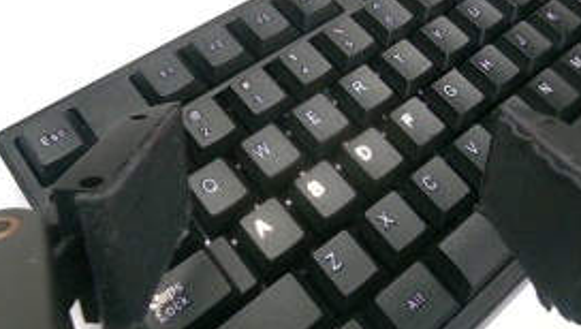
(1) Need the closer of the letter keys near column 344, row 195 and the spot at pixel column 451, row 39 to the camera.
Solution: letter keys near column 344, row 195
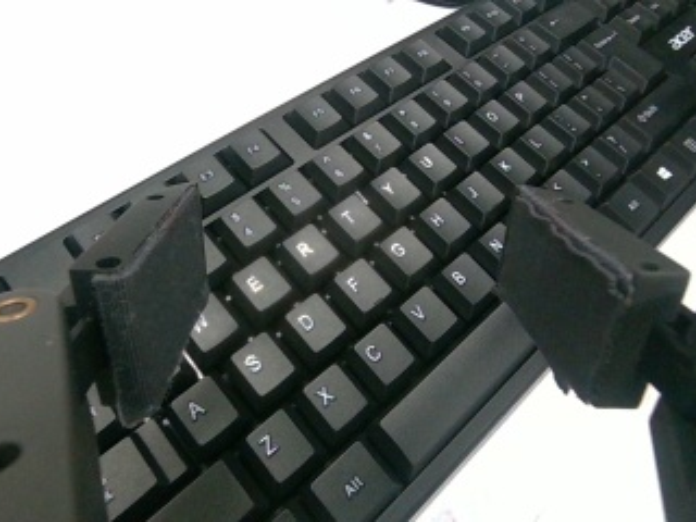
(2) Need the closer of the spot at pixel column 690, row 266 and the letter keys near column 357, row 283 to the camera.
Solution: letter keys near column 357, row 283
